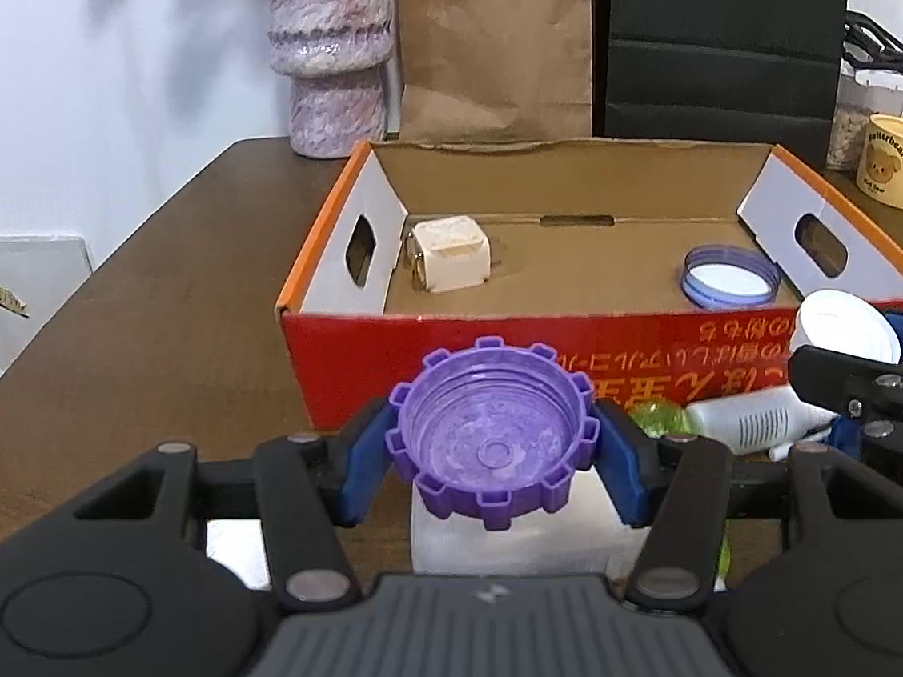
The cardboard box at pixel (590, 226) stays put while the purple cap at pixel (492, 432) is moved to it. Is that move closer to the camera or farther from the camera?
farther
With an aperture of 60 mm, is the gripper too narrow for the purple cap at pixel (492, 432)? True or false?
false
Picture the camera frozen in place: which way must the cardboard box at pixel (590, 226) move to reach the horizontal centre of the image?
left
